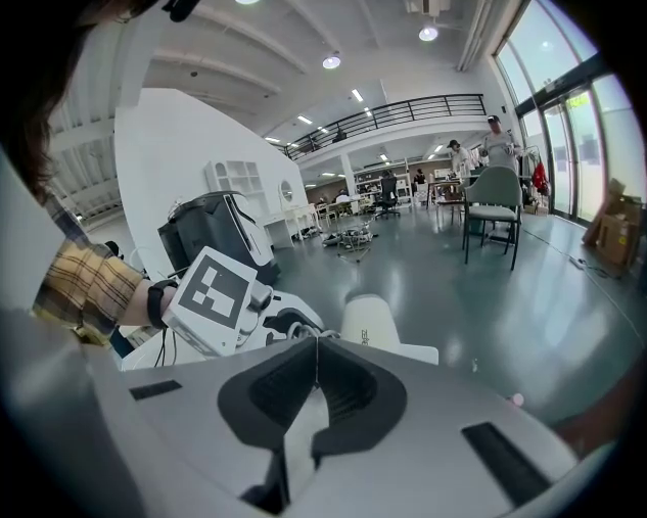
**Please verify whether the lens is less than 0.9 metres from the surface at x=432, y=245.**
no

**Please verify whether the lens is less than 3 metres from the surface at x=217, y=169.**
yes

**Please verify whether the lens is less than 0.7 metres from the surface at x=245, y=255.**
no

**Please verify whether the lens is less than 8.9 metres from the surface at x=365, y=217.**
yes

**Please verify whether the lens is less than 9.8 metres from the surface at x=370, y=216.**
yes

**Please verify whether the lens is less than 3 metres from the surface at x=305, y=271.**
yes

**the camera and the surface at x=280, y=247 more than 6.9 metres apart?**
no

